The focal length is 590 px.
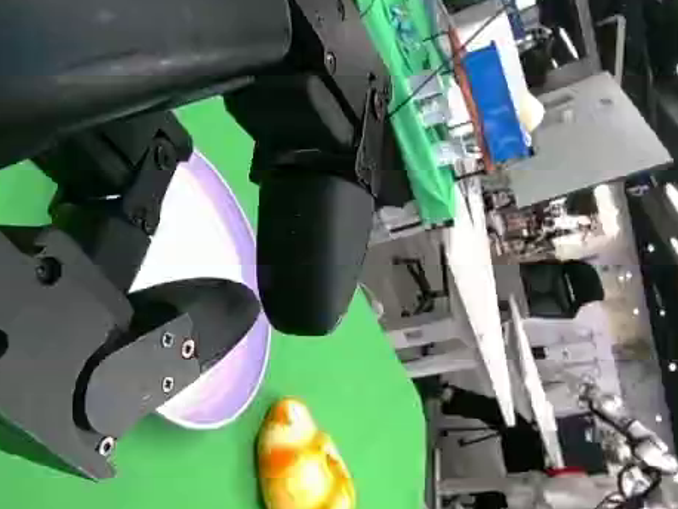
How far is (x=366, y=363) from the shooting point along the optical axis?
28.05 inches

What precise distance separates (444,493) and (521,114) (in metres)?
2.174

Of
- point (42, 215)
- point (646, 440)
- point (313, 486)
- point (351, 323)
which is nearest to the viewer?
point (42, 215)

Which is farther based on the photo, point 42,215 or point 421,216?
point 421,216

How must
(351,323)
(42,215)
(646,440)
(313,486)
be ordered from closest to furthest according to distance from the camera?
(42,215), (313,486), (351,323), (646,440)

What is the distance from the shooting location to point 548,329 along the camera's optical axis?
14.647ft

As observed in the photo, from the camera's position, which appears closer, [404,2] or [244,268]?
[244,268]

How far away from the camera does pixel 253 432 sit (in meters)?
0.446

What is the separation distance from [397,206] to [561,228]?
380.8cm

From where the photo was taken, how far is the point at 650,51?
4.991 m

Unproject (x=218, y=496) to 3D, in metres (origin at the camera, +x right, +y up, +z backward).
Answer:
(-0.080, -0.160, -0.389)

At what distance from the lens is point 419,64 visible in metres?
1.216

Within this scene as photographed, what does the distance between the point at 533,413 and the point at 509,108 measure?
1806 millimetres

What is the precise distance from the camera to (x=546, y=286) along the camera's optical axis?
329.6cm

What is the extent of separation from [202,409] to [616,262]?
5090 millimetres

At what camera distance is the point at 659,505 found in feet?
6.965

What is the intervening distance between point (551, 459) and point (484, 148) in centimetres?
196.6

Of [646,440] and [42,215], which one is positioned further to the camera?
[646,440]

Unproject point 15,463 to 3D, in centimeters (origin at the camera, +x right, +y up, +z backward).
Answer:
(-14.4, -9.4, -25.6)

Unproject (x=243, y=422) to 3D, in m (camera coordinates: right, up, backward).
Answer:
(-0.071, -0.125, -0.438)

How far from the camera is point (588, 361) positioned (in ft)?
14.564

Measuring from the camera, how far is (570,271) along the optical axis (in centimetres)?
344.0

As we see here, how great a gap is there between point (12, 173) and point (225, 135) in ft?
0.816
